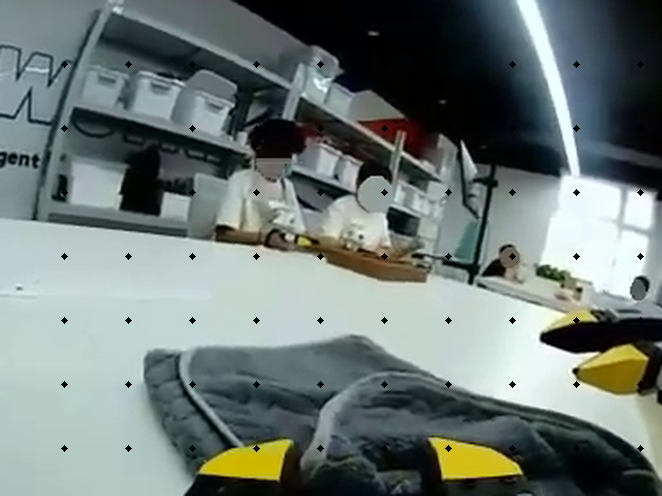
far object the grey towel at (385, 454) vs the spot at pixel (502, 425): The spot at pixel (502, 425)
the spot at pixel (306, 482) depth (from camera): 5.6 in
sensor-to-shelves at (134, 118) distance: 70.2 in
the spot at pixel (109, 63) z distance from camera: 79.0 in
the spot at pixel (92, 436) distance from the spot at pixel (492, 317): 39.3 in
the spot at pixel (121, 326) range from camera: 12.8 in
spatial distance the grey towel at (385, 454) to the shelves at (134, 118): 83.7 in
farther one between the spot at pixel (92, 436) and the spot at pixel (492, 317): The spot at pixel (492, 317)
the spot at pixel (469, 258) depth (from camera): 83.3 in
